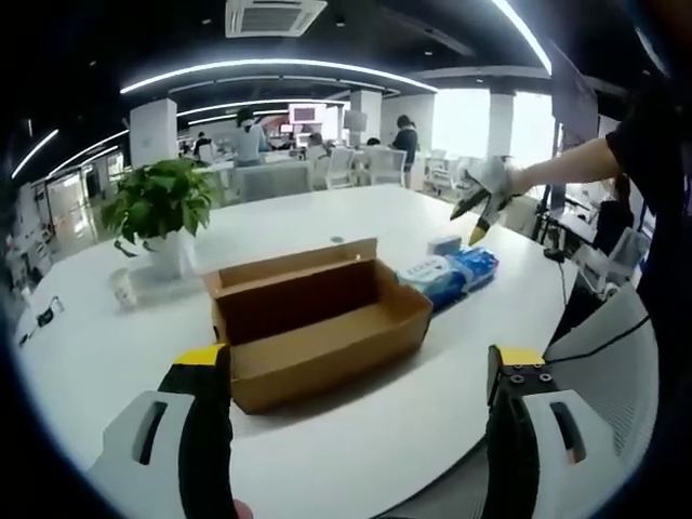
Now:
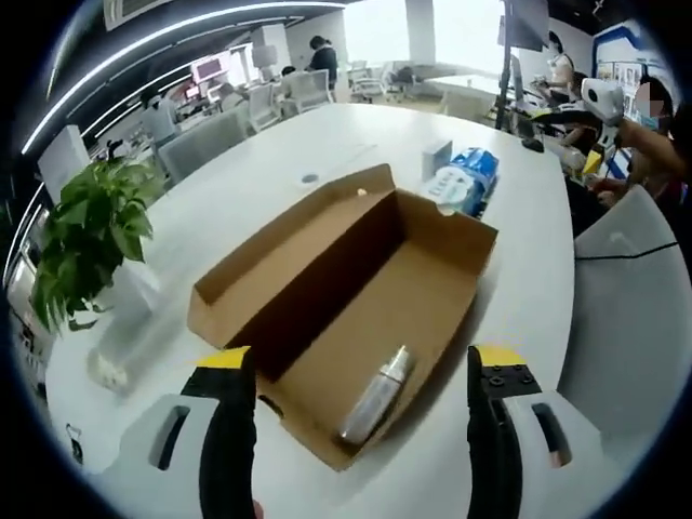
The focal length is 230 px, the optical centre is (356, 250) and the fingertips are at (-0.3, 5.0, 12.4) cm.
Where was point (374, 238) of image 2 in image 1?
[346, 287]
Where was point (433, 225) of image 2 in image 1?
[392, 292]
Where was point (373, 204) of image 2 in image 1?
[351, 263]
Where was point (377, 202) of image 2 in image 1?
[355, 262]
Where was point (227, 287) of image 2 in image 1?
[239, 283]
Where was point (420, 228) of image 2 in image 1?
[385, 294]
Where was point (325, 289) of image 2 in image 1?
[297, 304]
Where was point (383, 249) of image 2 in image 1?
[355, 300]
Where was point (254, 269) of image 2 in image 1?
[263, 279]
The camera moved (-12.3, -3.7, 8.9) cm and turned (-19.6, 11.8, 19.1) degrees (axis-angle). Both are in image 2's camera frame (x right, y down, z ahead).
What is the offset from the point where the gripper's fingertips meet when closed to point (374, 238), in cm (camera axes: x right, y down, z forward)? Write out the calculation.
In image 1: (346, 287)
Lens distortion: small
Without the rotation = (346, 287) rotated by (19.6, -11.8, -19.1) degrees = (298, 218)
Disparity in x = 298 - 374 = -76 px
Pixels from centre = 298 - 356 = -58 px
Depth = (focal length * move right - pixels from centre * move ahead) / disparity = (230 * (-12.3) - (-58) * 8.9) / (-76) = (-2829 - (-516.2)) / (-76) = -2312.8 / (-76) = 30.4 cm
Right of the camera = (x - centre x) * depth / focal length = (374 - 356) * 30.4 / 230 = 2.4 cm
Down from the camera = (y - centre y) * depth / focal length = (238 - 250) * 30.4 / 230 = -1.6 cm
Offset = (right, down, depth) - fingertips = (2.4, -1.6, 30.4) - (-0.3, 5.0, 12.4) = (2.7, -6.6, 18.0) cm
Would closing now pinch that exact spot? no
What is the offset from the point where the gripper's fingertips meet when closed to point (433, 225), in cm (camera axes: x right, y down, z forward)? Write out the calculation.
In image 1: (392, 292)
Lens distortion: small
Without the rotation = (392, 292) rotated by (19.6, -11.8, -19.1) degrees = (343, 208)
Disparity in x = 343 - 433 = -90 px
Pixels from centre = 343 - 356 = -13 px
Depth = (focal length * move right - pixels from centre * move ahead) / disparity = (230 * (-12.3) - (-13) * 8.9) / (-90) = (-2829 - (-115.7)) / (-90) = -2713.3 / (-90) = 30.1 cm
Right of the camera ≈ 10.5 cm
Down from the camera ≈ -3.5 cm
Offset = (right, down, depth) - fingertips = (10.5, -3.5, 30.1) - (-0.3, 5.0, 12.4) = (10.8, -8.5, 17.7) cm
Would closing now pinch that exact spot? no
